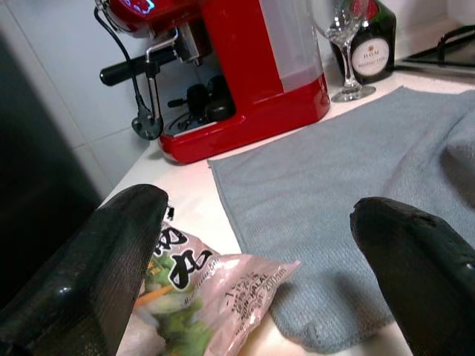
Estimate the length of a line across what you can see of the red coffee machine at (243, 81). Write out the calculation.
Actual size ≈ 33.2 cm
Edges: (103, 81), (324, 81)
Size in pixels = 324 − 103 = 221 px
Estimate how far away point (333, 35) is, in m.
0.429
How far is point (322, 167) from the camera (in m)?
0.272
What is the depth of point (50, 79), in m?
0.597
